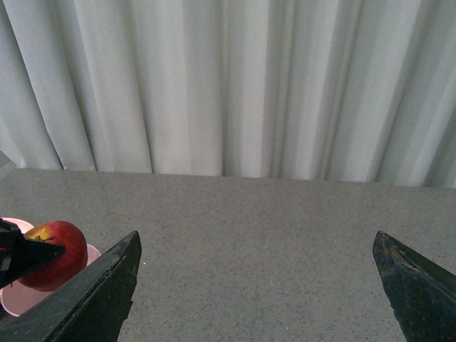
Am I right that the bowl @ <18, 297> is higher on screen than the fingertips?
No.
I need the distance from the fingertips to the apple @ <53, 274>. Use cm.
That's about 29.1 cm.
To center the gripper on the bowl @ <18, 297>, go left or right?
The bowl @ <18, 297>? left.
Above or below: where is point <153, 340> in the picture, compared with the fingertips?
Point <153, 340> appears below the fingertips in the picture.
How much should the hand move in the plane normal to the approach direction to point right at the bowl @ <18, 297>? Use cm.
Go 29.0 cm to the left and 26.2 cm down.
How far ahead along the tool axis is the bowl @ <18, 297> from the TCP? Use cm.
16.7 cm.
